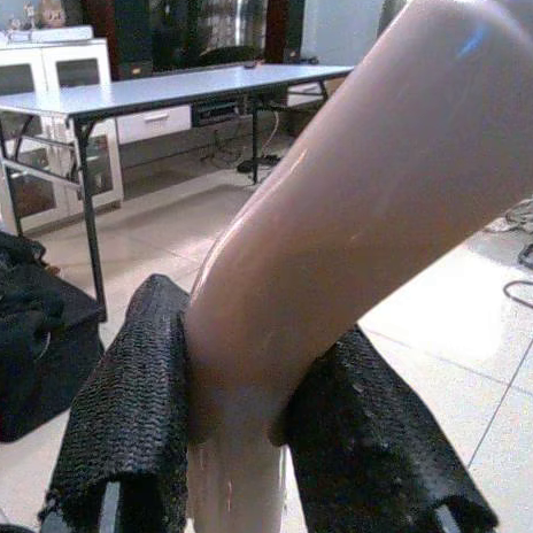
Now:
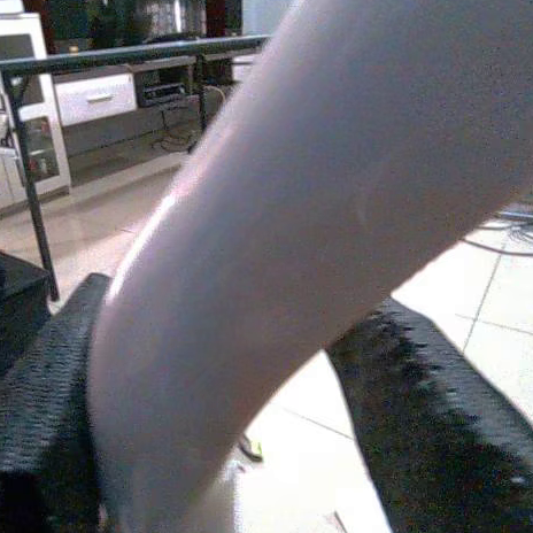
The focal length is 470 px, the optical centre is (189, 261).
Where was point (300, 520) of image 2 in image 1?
out of view
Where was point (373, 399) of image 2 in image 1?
on the gripper
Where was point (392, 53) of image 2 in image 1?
out of view
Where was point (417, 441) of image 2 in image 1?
on the gripper
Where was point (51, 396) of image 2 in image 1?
on the gripper
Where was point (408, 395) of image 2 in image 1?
on the gripper
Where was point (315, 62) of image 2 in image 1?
out of view
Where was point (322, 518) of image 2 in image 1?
out of view
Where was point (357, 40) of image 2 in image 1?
out of view
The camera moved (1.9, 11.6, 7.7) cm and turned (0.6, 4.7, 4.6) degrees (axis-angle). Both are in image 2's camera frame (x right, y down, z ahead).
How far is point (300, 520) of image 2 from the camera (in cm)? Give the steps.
Match in image 1: out of view, so can't triangulate
Depth by eye ≈ 71.1 cm
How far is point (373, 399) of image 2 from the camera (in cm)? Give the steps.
Match in image 1: it moves with the camera, so can't triangulate
Depth by eye ≈ 7.2 cm
